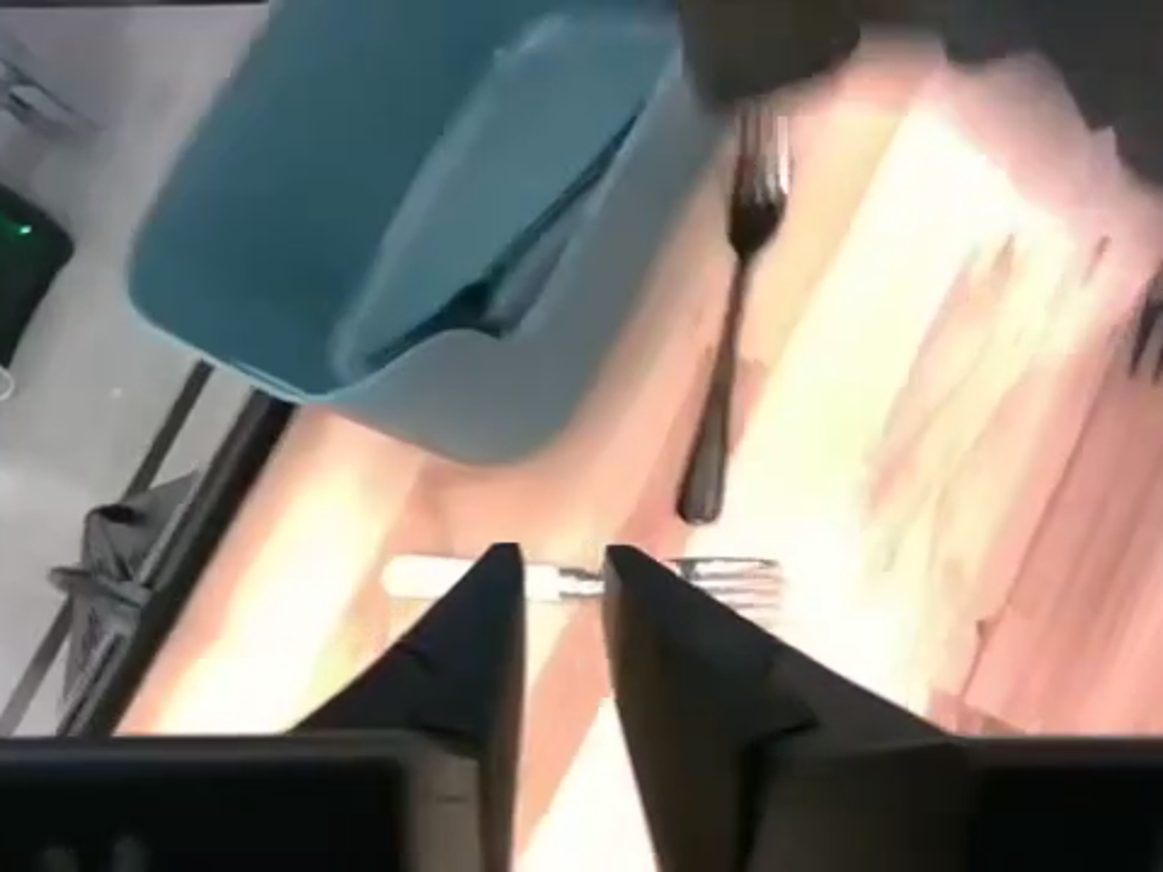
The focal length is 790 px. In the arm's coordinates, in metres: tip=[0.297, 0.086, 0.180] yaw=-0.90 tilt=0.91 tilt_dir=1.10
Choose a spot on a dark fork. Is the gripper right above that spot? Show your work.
Dark fork: at (752, 226)
Going straight down, the gripper lands at: (790, 717)
Error right in the picture ≈ 0.017 m (as if seen from straight overhead; perspective puts the point's pixel left of the landing spot)
Error up in the picture ≈ 0.193 m
Picture right, in the arm's axes = (cos(yaw), sin(yaw)) = (cos(-0.90), sin(-0.90)) = (0.622, -0.783)
Picture up, in the arm's axes = (-sin(yaw), cos(yaw)) = (0.783, 0.622)
Move = error right × picture right + error up × picture up = 0.017 × (0.622, -0.783) + 0.193 × (0.783, 0.622) = (0.162, 0.107) m
New position = tip + move = (0.297, 0.086) + (0.162, 0.107) = (0.459, 0.193) m
Length of the move = √(0.162² + 0.107²) = 0.194 m
Lined up (within 0.02 m)? 0.194 ≥ 0.02, so no
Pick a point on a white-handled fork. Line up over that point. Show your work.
White-handled fork: at (556, 577)
Going straight down, the gripper lands at: (790, 717)
Error right in the picture ≈ -0.081 m
Error up in the picture ≈ 0.058 m
Picture right, in the arm's axes = (cos(yaw), sin(yaw)) = (cos(-0.90), sin(-0.90)) = (0.622, -0.783)
Picture up, in the arm's axes = (-sin(yaw), cos(yaw)) = (0.783, 0.622)
Move = error right × picture right + error up × picture up = -0.081 × (0.622, -0.783) + 0.058 × (0.783, 0.622) = (-0.005, 0.099) m
New position = tip + move = (0.297, 0.086) + (-0.005, 0.099) = (0.292, 0.185) m
Length of the move = √((-0.005)² + 0.099²) = 0.099 m
Lined up before the move (within 0.02 m)? 0.099 ≥ 0.02, so no
